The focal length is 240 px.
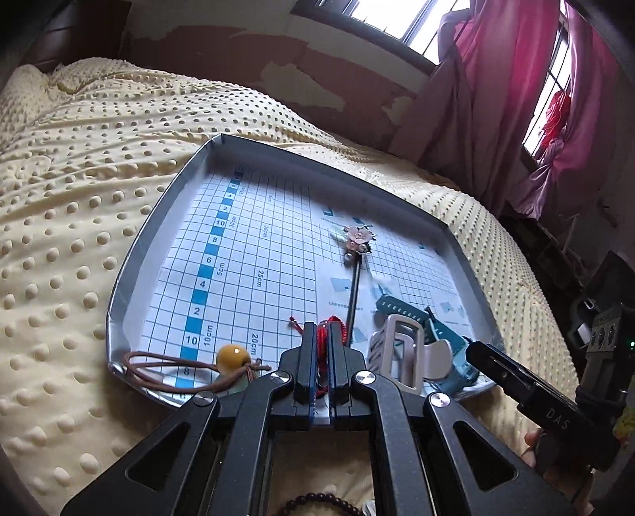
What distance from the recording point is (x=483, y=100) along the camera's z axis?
0.672m

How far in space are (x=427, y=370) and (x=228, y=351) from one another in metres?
0.129

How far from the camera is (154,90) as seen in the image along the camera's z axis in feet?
0.884

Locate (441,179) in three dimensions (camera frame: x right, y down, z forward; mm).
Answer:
(516, -374, 892)

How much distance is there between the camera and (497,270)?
0.372 metres

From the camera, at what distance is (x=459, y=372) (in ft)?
0.501

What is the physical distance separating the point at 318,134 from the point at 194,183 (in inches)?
17.19

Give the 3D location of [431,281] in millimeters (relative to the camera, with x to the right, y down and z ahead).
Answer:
(137, 16, 276)

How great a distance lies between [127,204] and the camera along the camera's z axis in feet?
0.479

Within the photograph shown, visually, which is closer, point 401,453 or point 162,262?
point 401,453

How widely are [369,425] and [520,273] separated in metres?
0.561

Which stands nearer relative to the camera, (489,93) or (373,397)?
(373,397)

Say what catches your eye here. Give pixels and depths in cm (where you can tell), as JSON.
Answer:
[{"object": "dotted yellow bedspread", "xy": [79, 199]}, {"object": "red cord bracelet", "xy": [322, 347]}, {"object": "grey tray", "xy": [159, 254], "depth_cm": 13.6}, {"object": "dark bead bracelet", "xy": [318, 502]}, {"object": "flowered hair stick", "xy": [359, 238], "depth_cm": 23.7}, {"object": "brown cord", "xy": [233, 357]}]

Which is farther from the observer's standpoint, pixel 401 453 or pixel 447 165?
pixel 447 165

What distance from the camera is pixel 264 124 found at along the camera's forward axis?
363 mm

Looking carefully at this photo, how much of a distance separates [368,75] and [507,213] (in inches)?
38.13

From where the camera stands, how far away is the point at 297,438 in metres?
0.106

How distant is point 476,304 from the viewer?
26.9cm
